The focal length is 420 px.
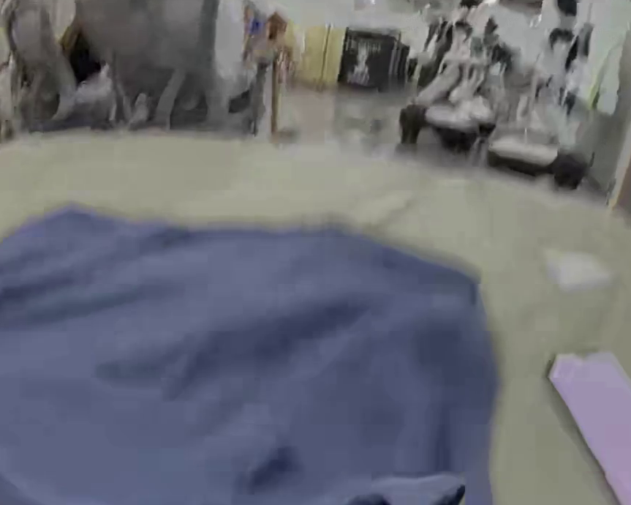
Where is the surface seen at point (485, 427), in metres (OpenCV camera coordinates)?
(0.118, 0.123, 0.258)

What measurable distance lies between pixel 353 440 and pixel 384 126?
14.108 ft

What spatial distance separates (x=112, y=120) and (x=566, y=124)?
270.3cm

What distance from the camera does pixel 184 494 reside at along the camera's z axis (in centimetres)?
20.9

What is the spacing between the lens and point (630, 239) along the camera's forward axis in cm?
65.2

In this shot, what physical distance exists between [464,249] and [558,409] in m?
0.29

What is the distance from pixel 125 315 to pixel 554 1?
3117 mm

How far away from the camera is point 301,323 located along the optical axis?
0.34m

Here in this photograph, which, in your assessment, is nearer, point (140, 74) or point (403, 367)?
point (403, 367)

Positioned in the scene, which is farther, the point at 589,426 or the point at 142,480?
the point at 589,426

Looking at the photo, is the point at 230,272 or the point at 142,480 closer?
the point at 142,480

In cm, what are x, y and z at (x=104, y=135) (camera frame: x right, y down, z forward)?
(-65.1, -37.0, 117.2)

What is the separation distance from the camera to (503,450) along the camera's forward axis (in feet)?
0.79

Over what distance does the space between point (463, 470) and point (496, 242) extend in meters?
0.41

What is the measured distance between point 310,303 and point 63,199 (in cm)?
54.8

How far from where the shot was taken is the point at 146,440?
0.805 feet

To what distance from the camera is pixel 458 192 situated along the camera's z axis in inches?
30.46

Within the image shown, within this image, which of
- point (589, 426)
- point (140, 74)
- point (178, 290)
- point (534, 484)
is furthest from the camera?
point (140, 74)

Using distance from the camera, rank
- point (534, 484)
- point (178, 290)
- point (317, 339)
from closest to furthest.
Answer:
point (534, 484)
point (317, 339)
point (178, 290)

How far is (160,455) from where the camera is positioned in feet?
0.77

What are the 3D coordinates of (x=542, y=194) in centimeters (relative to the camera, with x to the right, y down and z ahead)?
(50.9, -15.1, 85.6)

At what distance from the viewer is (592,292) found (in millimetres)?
447

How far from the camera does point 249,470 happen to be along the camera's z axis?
0.741ft
